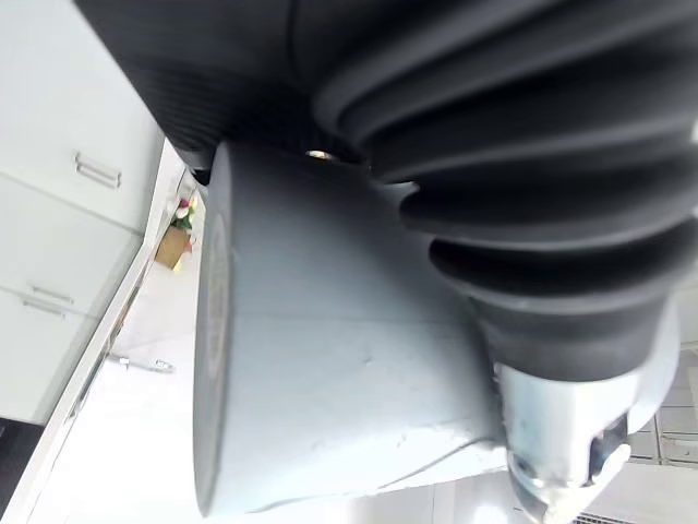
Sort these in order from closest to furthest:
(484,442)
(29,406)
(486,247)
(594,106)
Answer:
(594,106) → (486,247) → (484,442) → (29,406)

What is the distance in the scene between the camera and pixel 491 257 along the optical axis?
62mm

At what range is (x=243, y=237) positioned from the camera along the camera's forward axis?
0.070m

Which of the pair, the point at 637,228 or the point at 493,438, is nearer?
the point at 637,228

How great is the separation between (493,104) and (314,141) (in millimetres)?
51

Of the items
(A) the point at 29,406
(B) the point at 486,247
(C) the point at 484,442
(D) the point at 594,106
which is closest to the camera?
(D) the point at 594,106

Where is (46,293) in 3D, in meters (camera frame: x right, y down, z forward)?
(-1.059, 0.076, 1.109)

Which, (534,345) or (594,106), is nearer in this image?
(594,106)

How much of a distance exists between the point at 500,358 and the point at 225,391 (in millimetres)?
59

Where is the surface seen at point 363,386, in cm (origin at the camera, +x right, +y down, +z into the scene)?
(0.1, 2.6, 7.3)

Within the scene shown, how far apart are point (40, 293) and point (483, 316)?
1506mm

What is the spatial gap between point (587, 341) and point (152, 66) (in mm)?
97

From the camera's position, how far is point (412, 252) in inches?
3.24

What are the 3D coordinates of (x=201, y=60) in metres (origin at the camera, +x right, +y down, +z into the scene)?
(-0.030, -0.040, 0.063)

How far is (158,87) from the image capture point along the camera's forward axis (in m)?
0.069

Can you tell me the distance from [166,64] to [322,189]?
0.038 metres

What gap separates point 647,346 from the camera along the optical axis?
6.2cm

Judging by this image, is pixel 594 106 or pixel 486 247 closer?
pixel 594 106

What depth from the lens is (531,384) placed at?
7.0 cm

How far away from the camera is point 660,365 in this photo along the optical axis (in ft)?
0.269

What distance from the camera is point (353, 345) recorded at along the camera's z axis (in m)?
0.073

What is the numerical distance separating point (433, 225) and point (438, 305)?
0.025 meters

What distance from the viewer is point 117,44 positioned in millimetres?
58
